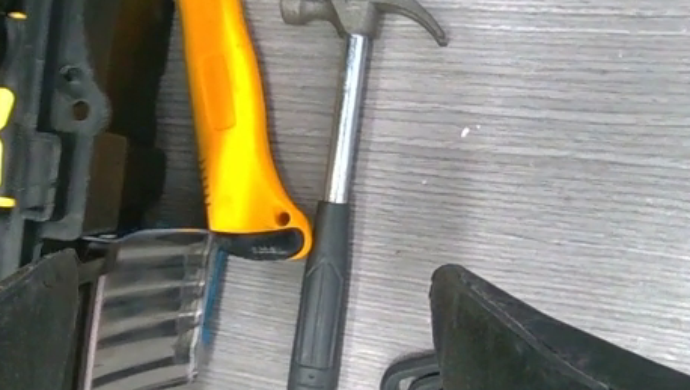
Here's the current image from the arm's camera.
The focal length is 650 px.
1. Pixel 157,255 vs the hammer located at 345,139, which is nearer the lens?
pixel 157,255
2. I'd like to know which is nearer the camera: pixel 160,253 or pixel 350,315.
pixel 160,253
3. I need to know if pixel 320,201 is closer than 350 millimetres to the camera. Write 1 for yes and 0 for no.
1
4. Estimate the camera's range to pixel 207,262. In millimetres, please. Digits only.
255
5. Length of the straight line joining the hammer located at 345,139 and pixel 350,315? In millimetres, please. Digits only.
71
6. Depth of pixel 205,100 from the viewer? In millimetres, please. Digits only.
256
